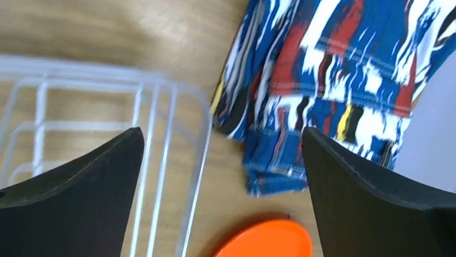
**Question:** left or right for the dish rack @ (43, 75)
**Answer:** left

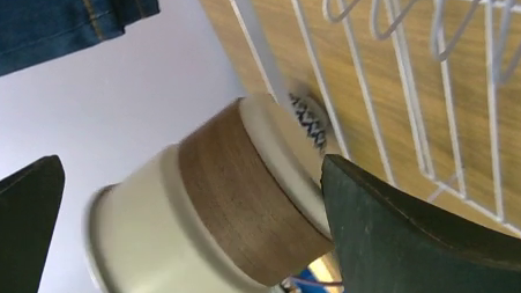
**Question:** left or right for the dish rack @ (499, 7)
**Answer:** right

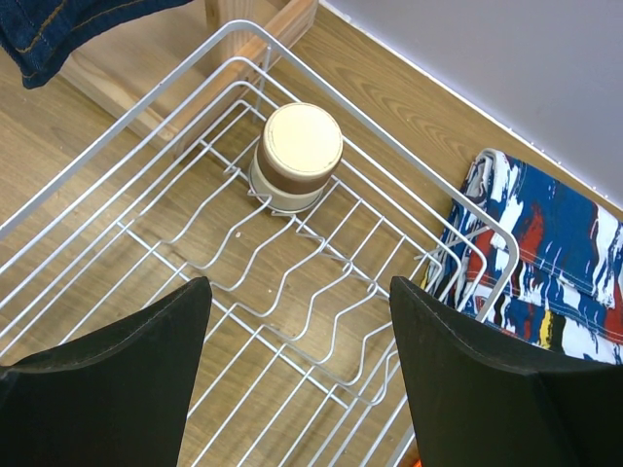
**Question:** left or right for the blue-red patterned cloth @ (561, 304)
**Answer:** right

